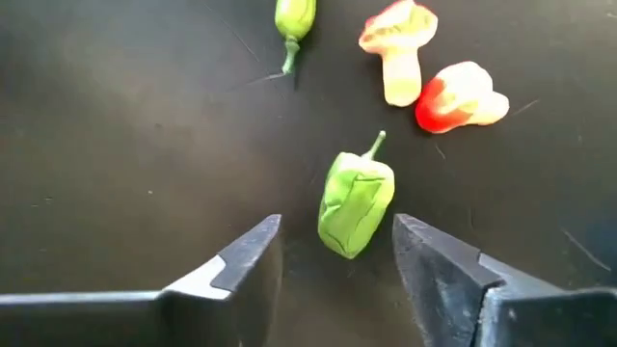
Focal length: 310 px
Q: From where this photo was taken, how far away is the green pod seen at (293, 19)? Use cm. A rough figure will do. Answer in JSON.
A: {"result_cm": 13}
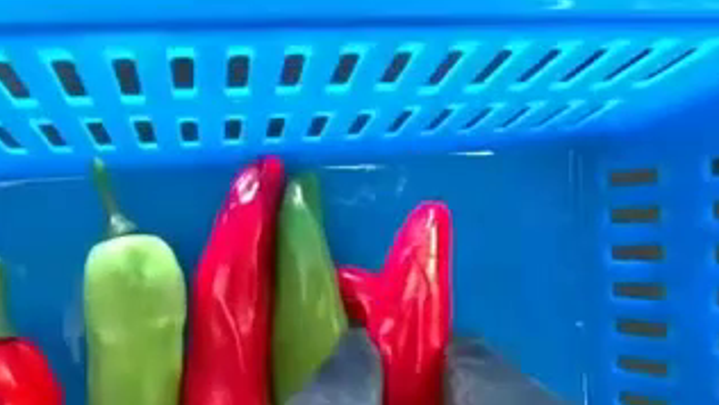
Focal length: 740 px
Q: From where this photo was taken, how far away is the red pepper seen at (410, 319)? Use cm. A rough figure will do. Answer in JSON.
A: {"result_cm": 11}
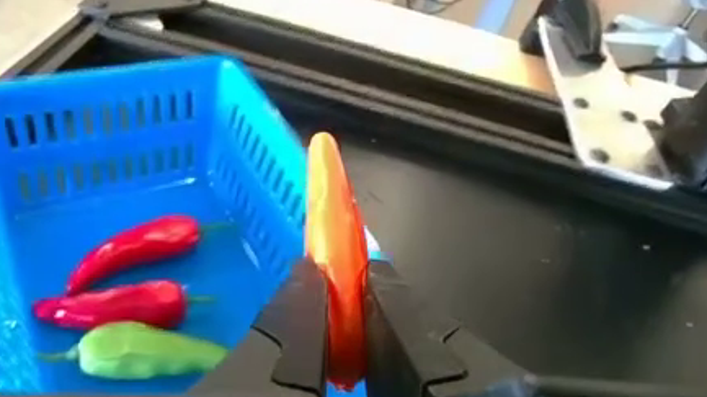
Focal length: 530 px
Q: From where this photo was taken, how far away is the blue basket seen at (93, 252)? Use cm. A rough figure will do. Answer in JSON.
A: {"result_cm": 19}
